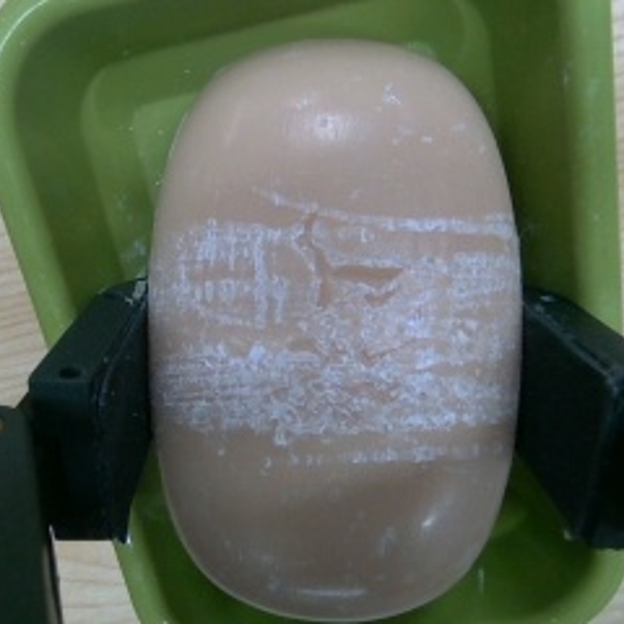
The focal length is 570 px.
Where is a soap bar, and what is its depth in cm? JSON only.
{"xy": [334, 263], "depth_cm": 7.1}
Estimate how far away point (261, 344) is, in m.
0.072
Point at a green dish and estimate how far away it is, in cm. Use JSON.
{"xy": [94, 71], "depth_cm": 10.3}
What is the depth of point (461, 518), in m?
0.077
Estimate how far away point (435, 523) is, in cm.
7.6
